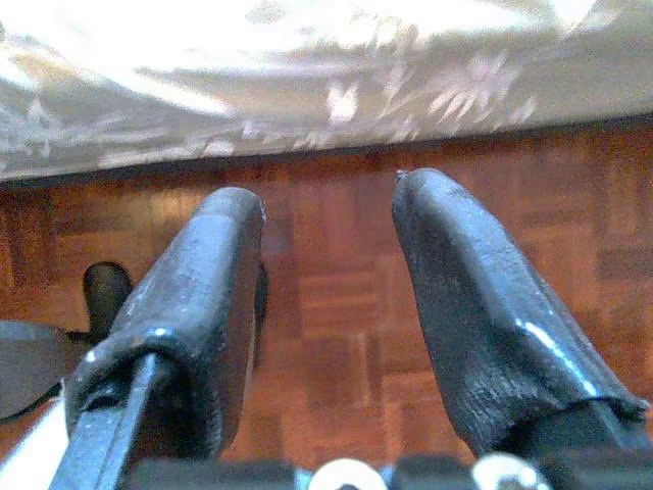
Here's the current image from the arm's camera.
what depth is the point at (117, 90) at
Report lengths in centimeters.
about 29.5 centimeters
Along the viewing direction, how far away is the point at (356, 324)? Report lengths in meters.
about 0.718 meters
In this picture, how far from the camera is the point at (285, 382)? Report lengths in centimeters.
about 72.0 centimeters
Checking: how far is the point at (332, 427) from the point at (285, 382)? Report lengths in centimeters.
about 12.1 centimeters
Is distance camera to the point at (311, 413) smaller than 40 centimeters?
nope
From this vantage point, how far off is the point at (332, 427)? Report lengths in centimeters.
about 73.8 centimeters
